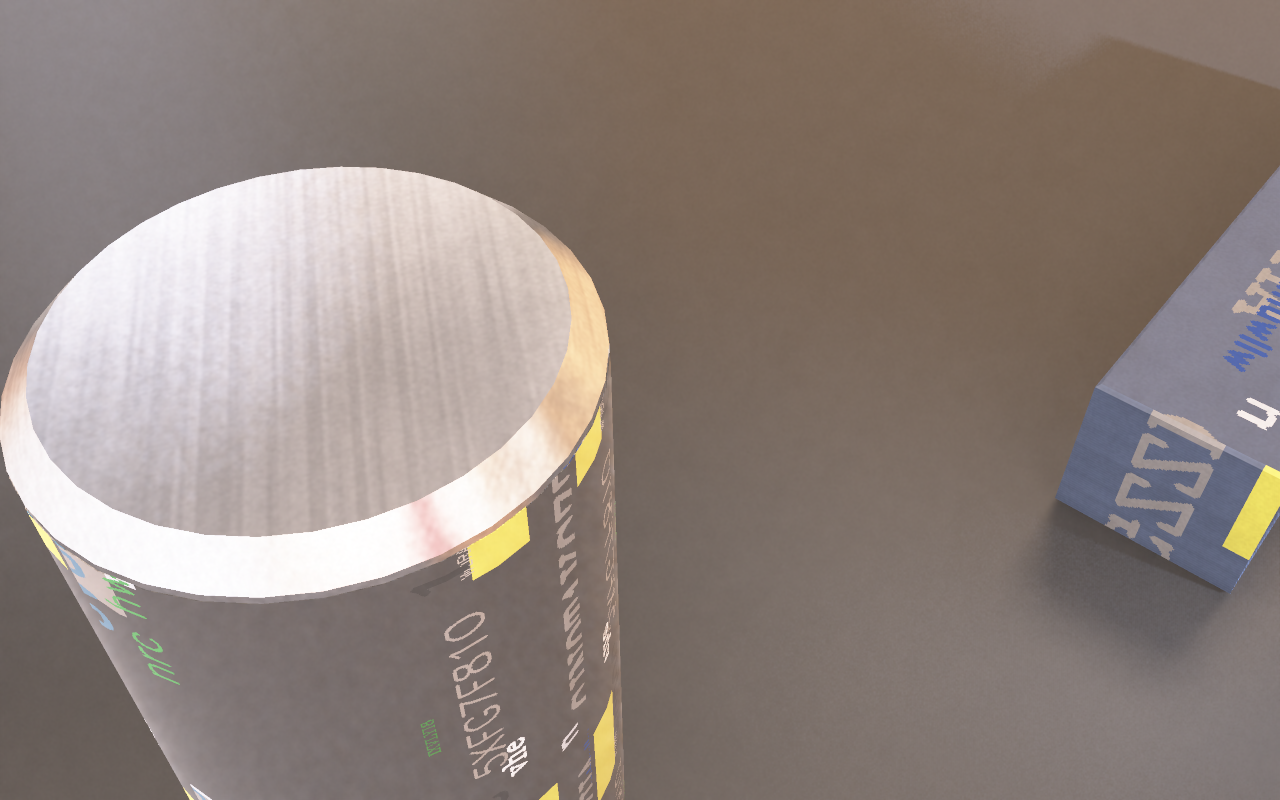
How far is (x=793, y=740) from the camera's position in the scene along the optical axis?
238mm

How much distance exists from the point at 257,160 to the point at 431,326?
9.92 inches

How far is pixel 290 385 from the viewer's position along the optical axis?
0.132 metres

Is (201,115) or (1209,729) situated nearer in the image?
(1209,729)

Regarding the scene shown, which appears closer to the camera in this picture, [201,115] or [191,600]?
[191,600]

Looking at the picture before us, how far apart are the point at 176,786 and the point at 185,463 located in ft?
0.432

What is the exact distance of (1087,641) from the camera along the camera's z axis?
0.252m

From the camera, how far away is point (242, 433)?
0.417 feet

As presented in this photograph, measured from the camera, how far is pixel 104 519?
0.121 meters

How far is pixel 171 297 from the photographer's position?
0.141 metres

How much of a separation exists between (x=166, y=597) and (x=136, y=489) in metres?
0.011

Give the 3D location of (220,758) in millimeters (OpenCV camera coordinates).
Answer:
(-48, 41, 145)

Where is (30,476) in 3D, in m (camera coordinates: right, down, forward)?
(-0.061, 0.008, 0.126)

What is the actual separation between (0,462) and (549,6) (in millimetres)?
232

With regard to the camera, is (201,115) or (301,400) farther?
(201,115)

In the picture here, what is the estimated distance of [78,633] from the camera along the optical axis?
0.255 meters

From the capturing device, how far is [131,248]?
0.147m
